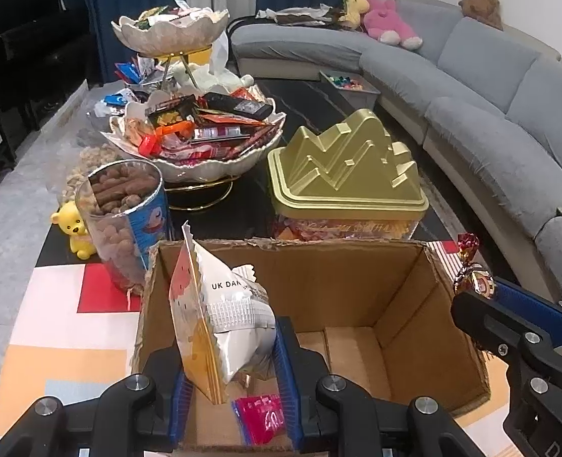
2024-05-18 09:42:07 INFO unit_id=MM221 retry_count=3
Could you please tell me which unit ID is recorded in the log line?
The unit ID recorded in the log line is MM221.
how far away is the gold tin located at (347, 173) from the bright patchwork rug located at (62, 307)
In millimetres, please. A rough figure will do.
393
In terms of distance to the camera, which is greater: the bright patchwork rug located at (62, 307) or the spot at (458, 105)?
spot at (458, 105)
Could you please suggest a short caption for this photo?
Cardboard box beside assorted snacks
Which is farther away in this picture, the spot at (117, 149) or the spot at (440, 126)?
spot at (440, 126)
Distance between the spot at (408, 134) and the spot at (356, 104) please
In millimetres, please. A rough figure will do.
332
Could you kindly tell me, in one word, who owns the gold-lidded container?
Unknown
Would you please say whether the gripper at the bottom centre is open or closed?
Partly open, around a packet
